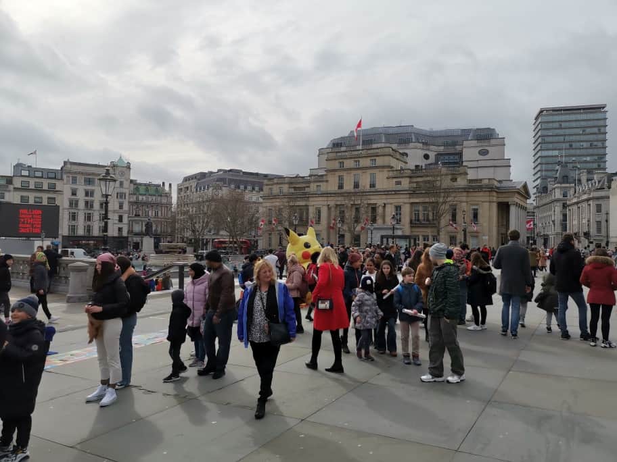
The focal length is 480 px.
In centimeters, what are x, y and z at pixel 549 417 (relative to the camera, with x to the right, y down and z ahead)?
(263, 205, 520)

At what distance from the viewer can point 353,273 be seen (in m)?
9.14

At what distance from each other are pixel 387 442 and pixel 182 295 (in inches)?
149

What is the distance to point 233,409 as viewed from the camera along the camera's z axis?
561 cm

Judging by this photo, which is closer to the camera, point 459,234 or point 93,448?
point 93,448

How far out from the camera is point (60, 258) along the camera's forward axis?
1831cm

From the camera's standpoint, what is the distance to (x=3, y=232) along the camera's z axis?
27.4 meters

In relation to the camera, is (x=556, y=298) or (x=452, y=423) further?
(x=556, y=298)

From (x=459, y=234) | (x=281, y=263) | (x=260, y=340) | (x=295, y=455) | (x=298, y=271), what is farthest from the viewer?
(x=459, y=234)

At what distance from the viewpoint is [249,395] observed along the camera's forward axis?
20.1 ft

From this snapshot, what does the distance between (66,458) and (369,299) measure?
492 centimetres

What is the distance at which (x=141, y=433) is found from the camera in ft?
16.3

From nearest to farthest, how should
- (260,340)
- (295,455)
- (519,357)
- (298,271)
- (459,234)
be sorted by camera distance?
(295,455)
(260,340)
(519,357)
(298,271)
(459,234)

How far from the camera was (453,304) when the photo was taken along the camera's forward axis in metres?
6.50

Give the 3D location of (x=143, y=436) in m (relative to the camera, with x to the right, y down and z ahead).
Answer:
(-1.70, 2.12, 4.88)

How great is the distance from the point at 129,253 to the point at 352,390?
40.1 meters

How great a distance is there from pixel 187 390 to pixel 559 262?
732 centimetres

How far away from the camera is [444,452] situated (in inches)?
172

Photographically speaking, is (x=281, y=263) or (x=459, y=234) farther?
(x=459, y=234)

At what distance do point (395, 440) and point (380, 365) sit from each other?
9.53ft

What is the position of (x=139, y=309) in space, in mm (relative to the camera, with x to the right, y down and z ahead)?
(-2366, 1105, 6660)

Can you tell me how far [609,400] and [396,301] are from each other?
315 cm

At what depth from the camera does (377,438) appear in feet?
15.5
